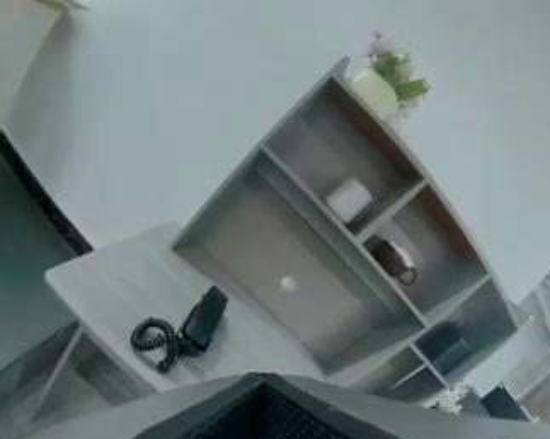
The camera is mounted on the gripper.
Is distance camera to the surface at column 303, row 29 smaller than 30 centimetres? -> No.
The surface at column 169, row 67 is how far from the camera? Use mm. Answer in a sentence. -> Looking through the camera, the surface at column 169, row 67 is about 714 millimetres away.
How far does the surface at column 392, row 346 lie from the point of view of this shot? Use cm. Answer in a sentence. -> From the lens, the surface at column 392, row 346 is about 61.5 centimetres away.
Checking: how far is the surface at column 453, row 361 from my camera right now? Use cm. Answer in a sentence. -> The surface at column 453, row 361 has a depth from the camera of 62.4 centimetres.
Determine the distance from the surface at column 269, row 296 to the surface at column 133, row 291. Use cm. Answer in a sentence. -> Taking depth into account, the surface at column 269, row 296 and the surface at column 133, row 291 are 42.4 centimetres apart.
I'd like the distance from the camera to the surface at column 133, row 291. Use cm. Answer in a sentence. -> Measured from the camera, the surface at column 133, row 291 is 41.4 centimetres away.
